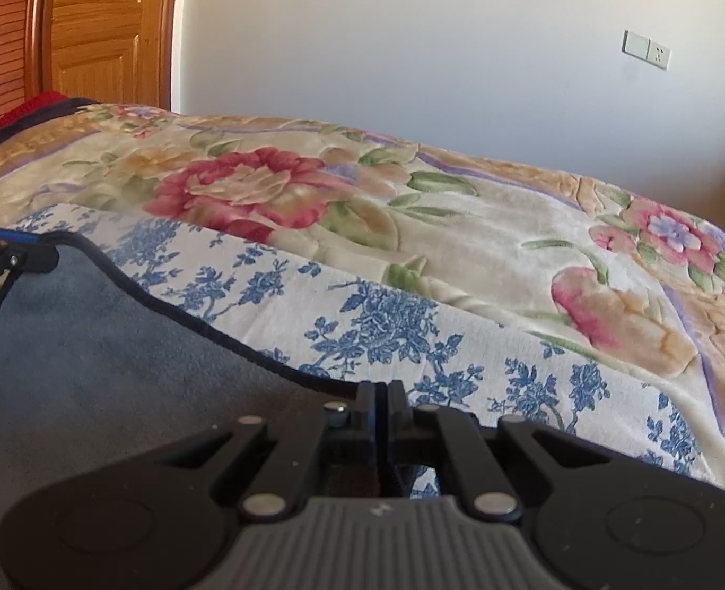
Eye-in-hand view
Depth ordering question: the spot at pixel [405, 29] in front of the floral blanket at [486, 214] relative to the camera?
no
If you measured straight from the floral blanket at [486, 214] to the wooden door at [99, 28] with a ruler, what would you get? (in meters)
1.593 m
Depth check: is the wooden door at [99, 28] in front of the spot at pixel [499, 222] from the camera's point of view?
no
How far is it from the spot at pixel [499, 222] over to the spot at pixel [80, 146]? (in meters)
0.707 m
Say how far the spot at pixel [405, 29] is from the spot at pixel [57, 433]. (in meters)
1.405 m
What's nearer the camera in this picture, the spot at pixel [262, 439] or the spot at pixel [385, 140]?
the spot at pixel [262, 439]
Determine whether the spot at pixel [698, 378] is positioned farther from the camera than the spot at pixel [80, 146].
no
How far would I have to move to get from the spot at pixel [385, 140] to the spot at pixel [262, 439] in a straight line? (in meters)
0.604 m
